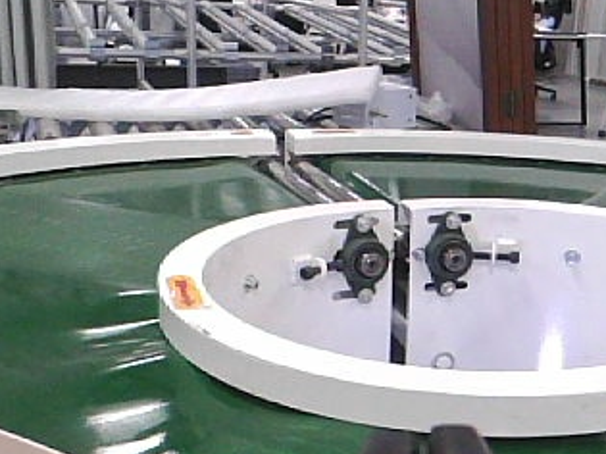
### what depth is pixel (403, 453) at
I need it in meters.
0.112 meters.

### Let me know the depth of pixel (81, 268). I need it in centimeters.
101.6 centimeters.

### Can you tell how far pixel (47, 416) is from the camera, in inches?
27.0 inches.

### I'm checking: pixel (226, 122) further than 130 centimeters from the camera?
Yes.

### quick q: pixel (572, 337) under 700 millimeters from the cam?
No.

